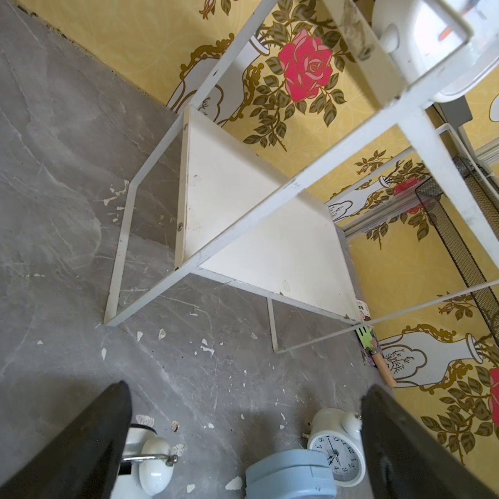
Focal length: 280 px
Q1. how far should the hand go to the side and up or down to be in front of the round white-faced clock at (336,440)
[cm]
A1. Just 14 cm right and 33 cm down.

Q2. Let me know the depth of the round white-faced clock at (336,440). [cm]
A2. It's about 40 cm away.

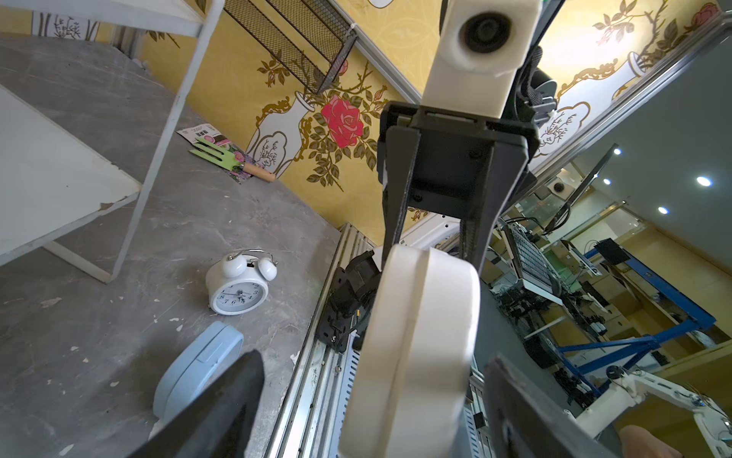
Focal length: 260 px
Q3. Let me know the depth of the round white twin-bell alarm clock at (237,277). [cm]
A3. It's about 36 cm away.

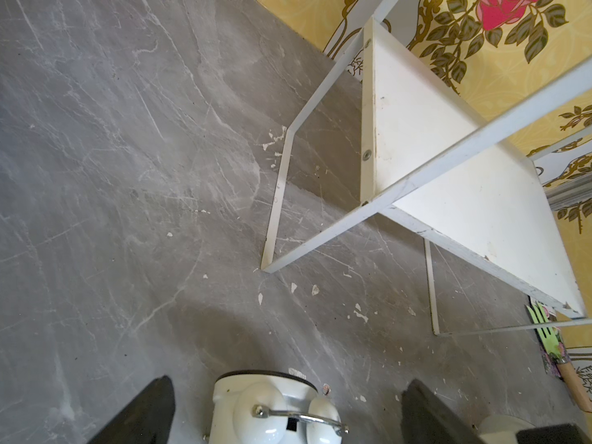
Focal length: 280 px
Q4. Let me know the depth of the round white twin-bell alarm clock at (278,428). [cm]
A4. It's about 16 cm away.

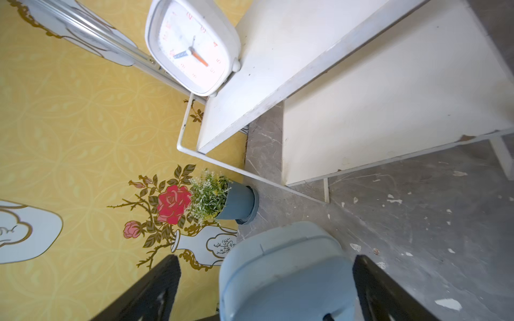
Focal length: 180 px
Q5. Let me know the depth of the clock at (193,42). [cm]
A5. It's about 20 cm away.

